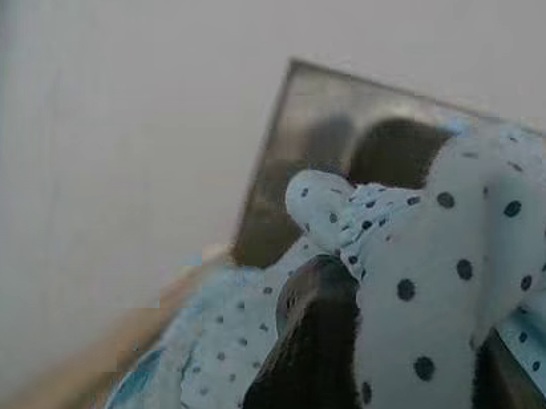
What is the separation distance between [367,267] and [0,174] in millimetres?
572

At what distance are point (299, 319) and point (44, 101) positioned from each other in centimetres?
53.3

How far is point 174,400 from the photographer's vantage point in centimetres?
13.7

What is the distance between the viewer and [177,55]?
0.518 metres

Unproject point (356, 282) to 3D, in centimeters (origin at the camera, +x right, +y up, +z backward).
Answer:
(1.2, -1.1, -7.3)

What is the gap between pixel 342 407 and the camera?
0.198ft

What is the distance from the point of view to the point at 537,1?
17.69 inches

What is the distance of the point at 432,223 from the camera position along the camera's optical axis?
0.199 ft

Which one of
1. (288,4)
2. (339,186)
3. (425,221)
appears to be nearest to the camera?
(425,221)

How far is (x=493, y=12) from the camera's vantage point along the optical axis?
17.96 inches

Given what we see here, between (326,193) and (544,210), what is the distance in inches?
1.72

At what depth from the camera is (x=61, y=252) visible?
22.33 inches

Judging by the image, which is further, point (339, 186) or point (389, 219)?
point (339, 186)

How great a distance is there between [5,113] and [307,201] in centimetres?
52.4

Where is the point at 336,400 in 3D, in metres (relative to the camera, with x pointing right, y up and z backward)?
(0.007, -0.023, -0.061)

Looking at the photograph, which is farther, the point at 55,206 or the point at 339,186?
the point at 55,206

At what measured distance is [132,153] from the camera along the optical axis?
0.537 m
